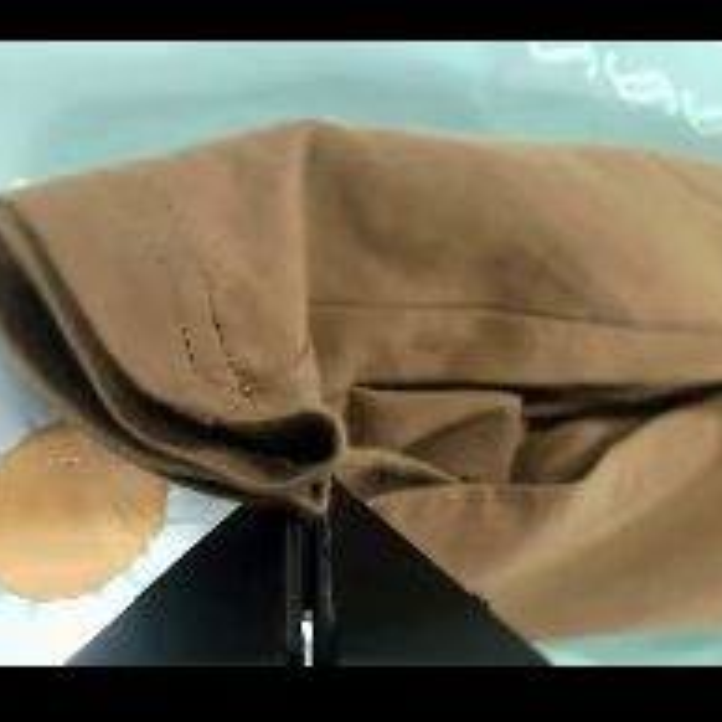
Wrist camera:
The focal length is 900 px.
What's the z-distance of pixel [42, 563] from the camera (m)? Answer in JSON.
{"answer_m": 0.169}
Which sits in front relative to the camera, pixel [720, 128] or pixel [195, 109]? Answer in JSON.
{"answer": "pixel [195, 109]"}
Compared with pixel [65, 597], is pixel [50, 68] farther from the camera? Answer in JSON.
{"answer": false}
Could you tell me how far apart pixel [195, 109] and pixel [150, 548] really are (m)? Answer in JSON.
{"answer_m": 0.088}
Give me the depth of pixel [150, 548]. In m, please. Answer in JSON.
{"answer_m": 0.182}
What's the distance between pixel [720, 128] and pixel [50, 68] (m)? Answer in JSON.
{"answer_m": 0.198}
